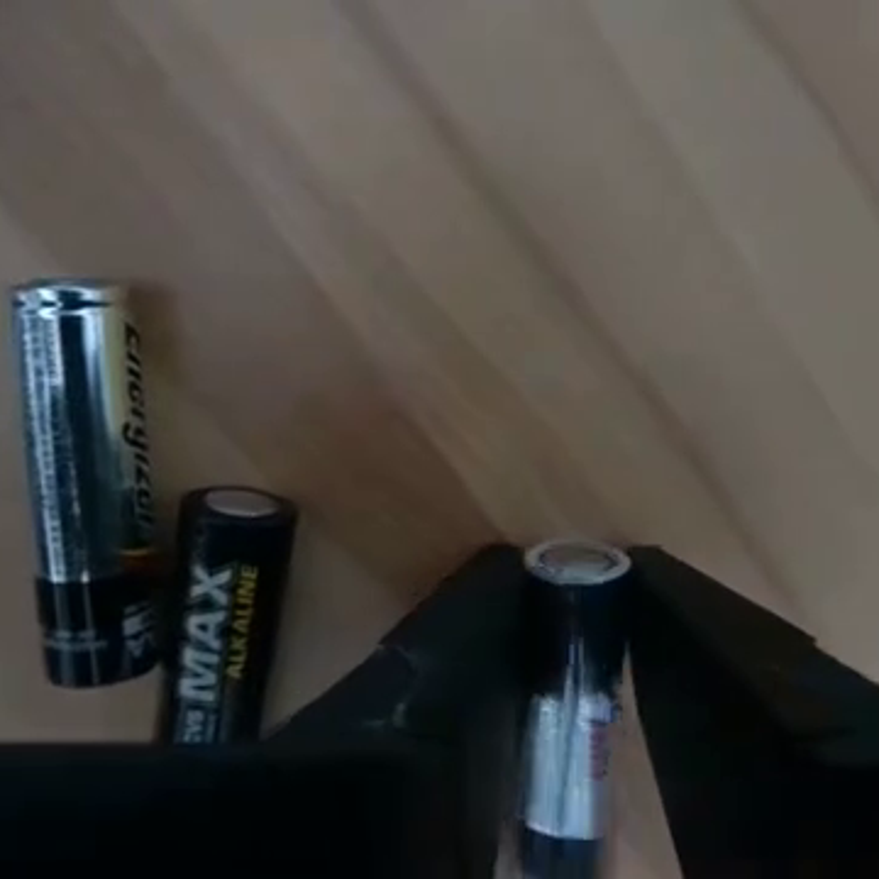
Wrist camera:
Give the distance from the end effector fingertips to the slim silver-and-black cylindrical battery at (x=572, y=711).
around 18 millimeters
